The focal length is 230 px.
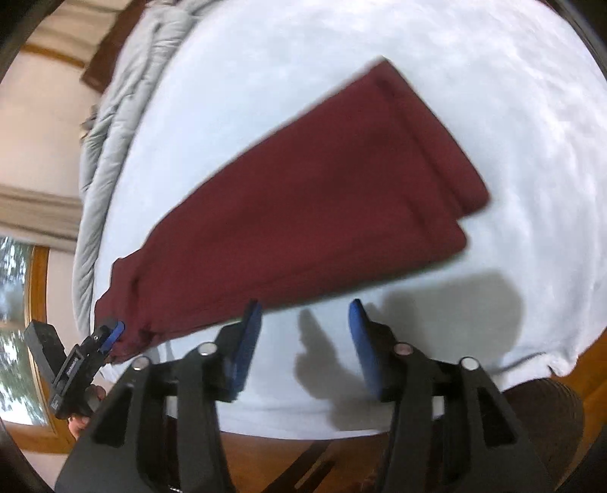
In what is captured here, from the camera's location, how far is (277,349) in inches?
6.25

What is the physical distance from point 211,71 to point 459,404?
0.558m

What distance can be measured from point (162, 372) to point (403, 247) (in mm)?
127

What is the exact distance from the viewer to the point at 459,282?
0.344 ft

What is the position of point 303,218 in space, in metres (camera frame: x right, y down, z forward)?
(0.000, -0.022, 0.154)

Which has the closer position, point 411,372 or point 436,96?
point 411,372

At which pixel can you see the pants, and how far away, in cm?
(303, 212), 15.4 cm

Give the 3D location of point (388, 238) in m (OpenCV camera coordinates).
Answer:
(0.046, -0.007, 0.121)

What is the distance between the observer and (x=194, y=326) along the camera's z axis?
0.687 ft

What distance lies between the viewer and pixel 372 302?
131 mm

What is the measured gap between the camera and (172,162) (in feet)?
1.094

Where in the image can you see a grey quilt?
[110, 125]

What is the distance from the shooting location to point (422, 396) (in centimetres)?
5.0

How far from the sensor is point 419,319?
11.5cm

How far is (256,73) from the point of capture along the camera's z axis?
22.9cm

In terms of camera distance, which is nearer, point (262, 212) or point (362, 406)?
point (362, 406)

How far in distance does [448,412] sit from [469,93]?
6.80 inches

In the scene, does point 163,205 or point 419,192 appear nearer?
point 419,192

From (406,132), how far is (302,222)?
0.297ft
